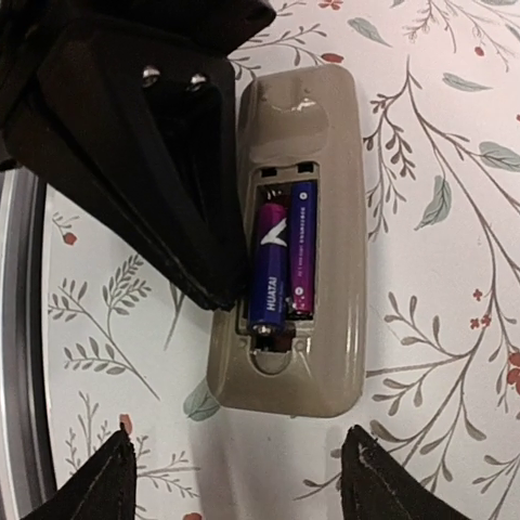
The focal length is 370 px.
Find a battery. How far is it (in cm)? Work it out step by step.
Pixel: (268, 289)
Opposite edges: (266, 335), (270, 202)
Apparent span = √((270 − 266)² + (335 − 202)²) = 133 px
True span ≈ 4.1 cm
Distance = focal length × true span ÷ apparent span = 370 × 4.1 ÷ 133 = 11.4 cm
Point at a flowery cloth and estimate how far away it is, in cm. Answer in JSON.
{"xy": [467, 81], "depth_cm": 14.2}
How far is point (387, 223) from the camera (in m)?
0.130
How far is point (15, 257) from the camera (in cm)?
17.0
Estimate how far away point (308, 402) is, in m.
0.097
